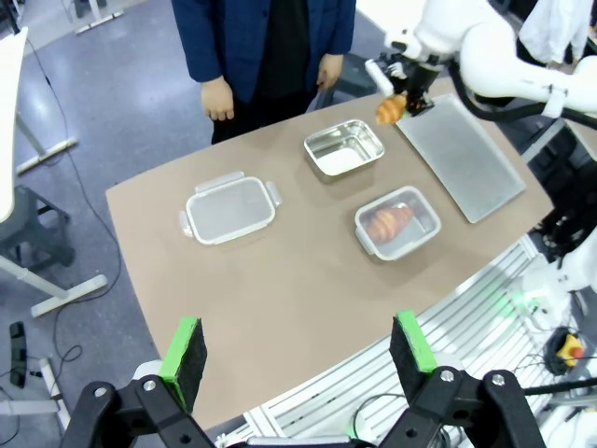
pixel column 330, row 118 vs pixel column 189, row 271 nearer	pixel column 189, row 271
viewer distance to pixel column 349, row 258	746 mm
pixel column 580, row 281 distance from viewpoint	684 mm
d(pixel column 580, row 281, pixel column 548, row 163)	1993 mm
